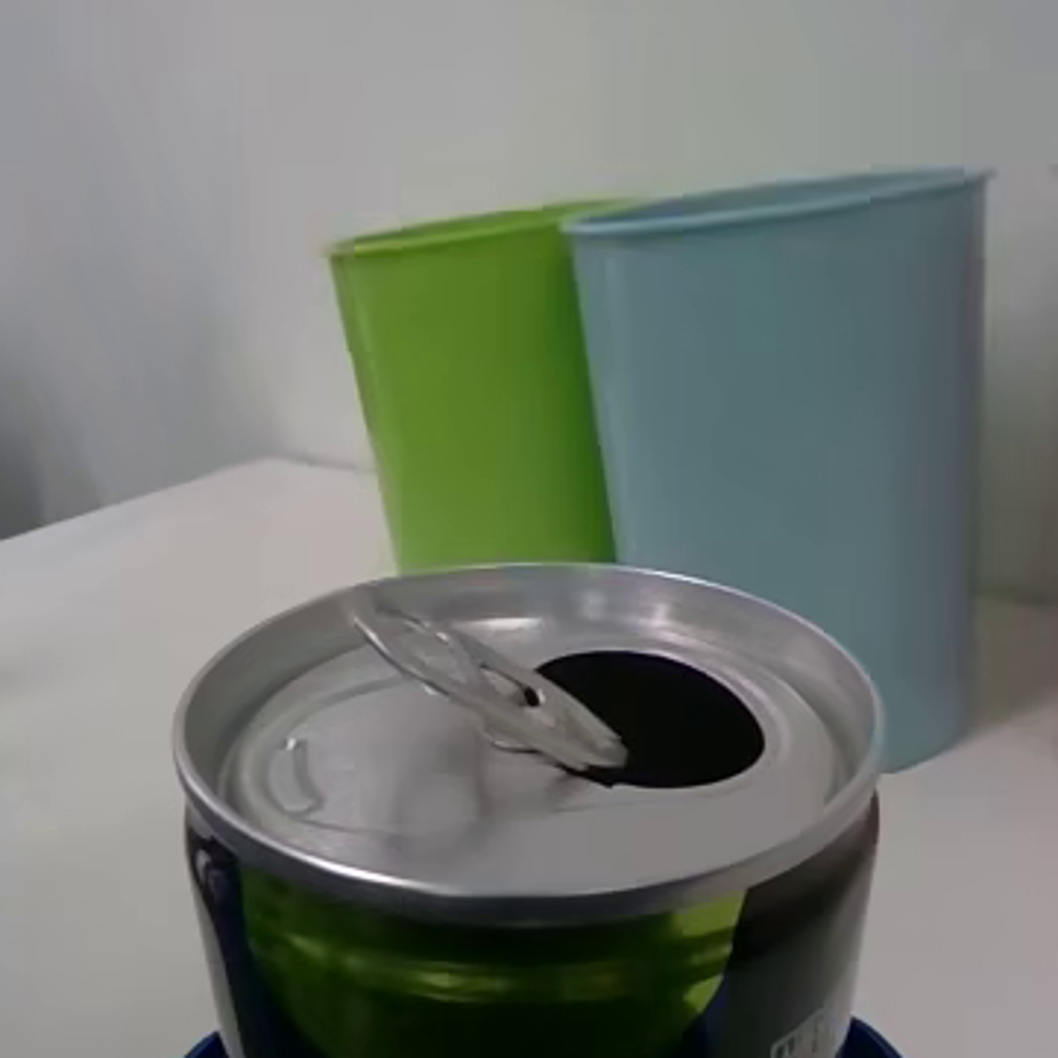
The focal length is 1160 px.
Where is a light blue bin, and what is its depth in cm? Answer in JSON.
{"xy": [813, 402], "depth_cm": 40.3}
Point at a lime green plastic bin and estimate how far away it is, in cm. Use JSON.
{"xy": [470, 370], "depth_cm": 51.8}
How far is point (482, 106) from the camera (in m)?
0.77
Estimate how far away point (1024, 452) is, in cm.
57.9
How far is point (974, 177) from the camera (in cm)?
39.1
